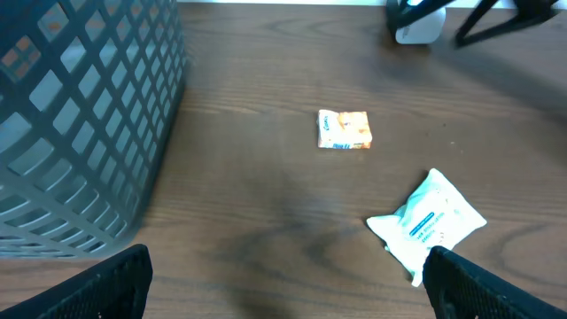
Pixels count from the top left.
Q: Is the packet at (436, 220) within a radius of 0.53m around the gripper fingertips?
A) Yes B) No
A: A)
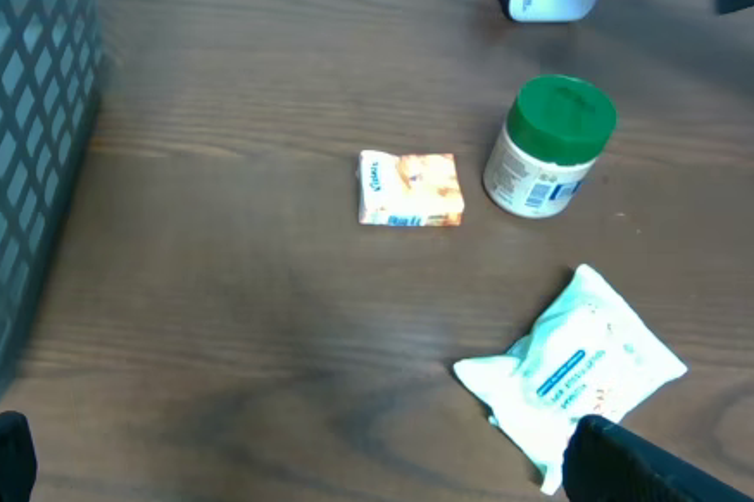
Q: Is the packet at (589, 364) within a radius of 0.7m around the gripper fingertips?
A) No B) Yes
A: B)
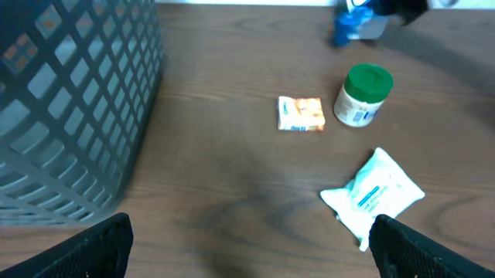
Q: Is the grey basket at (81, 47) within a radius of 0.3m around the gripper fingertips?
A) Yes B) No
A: A)
